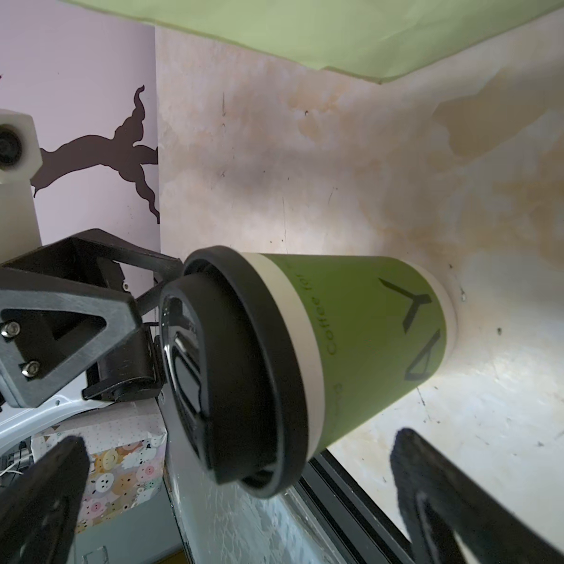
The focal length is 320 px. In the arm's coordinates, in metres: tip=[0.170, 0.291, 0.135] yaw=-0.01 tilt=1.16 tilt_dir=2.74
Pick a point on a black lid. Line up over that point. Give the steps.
Black lid: at (233, 374)
Going straight down, the gripper lands at: (234, 447)
Offset right in the picture ≈ -0.001 m
Offset up in the picture ≈ 0.021 m
Picture right, in the arm's axes = (cos(yaw), sin(yaw)) = (cos(-0.01), sin(-0.01)) = (1.000, -0.010)
Picture up, in the arm's axes = (-sin(yaw), cos(yaw)) = (0.010, 1.000)
Move = offset right * picture right + offset up * picture up = -0.001 * (1.000, -0.010) + 0.021 * (0.010, 1.000) = (-0.001, 0.021) m
Goal = tip + move = (0.170, 0.291) + (-0.001, 0.021) = (0.169, 0.312) m
Distance to move = sqrt((-0.001)^2 + 0.021^2) = 0.021 m
Lined up before the move (within 0.02 m)? 0.021 >= 0.02, so no
